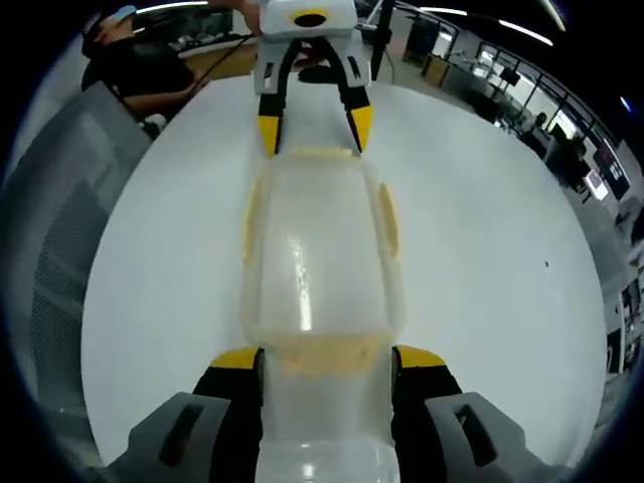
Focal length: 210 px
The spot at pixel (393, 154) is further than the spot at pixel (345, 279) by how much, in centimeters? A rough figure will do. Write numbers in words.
Eight centimetres.
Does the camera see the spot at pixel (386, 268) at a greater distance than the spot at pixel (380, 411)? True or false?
True.
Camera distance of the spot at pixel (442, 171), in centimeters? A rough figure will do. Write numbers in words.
Twenty-three centimetres.
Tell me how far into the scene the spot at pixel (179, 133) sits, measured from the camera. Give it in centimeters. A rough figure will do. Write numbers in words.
Twenty-three centimetres.
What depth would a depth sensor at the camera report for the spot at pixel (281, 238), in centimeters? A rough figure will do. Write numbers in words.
Sixteen centimetres.
